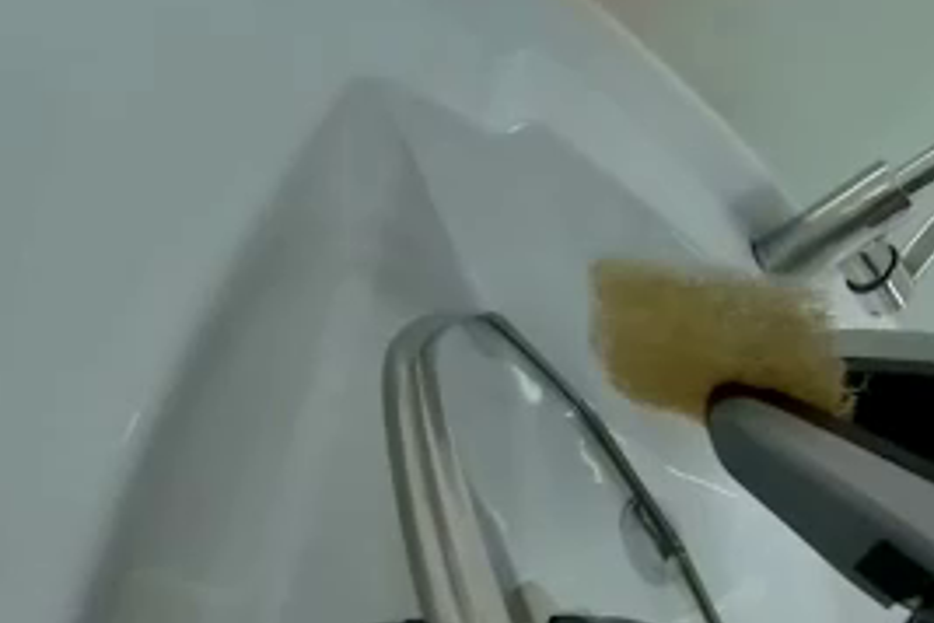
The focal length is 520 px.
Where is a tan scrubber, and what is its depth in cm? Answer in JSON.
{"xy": [673, 337], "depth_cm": 15.1}
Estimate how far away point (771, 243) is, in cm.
33.7
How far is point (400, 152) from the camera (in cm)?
22.3
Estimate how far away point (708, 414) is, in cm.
15.6
